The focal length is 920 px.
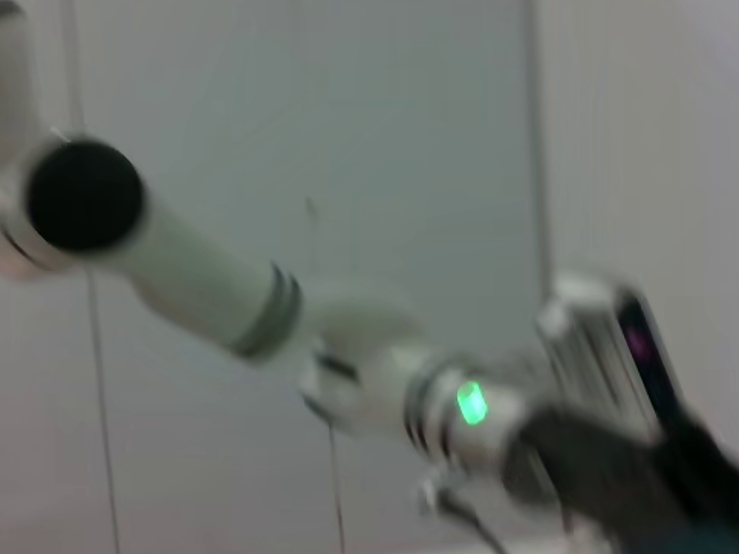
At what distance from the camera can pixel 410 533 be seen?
1547 millimetres

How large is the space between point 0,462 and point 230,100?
0.691 metres

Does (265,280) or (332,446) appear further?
(332,446)

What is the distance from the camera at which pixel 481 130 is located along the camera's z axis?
1.526 m

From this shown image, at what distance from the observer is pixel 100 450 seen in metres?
1.483

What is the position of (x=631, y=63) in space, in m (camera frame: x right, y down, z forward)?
(0.330, -0.270, 1.190)

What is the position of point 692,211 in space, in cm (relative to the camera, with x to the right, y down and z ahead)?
(36.3, -7.3, 106.3)

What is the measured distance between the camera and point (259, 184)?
5.006 ft

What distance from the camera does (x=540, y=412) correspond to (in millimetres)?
402

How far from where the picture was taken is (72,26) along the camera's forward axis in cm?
152.1

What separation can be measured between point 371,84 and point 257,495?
27.58 inches

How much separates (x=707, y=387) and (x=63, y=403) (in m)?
0.966

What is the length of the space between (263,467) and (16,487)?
393mm

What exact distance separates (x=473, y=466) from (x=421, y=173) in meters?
1.122

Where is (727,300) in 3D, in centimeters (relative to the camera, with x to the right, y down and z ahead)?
(37.9, 2.5, 100.3)

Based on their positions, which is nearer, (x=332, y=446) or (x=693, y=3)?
(x=693, y=3)

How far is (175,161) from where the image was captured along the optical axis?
152.3cm

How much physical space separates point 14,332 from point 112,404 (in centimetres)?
19.3

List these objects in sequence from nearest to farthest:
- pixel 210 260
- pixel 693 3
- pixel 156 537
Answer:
pixel 210 260
pixel 693 3
pixel 156 537

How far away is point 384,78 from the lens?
5.014ft

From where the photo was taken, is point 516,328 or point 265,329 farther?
point 516,328

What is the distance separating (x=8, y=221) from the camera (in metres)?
0.456

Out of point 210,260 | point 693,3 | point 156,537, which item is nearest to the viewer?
point 210,260
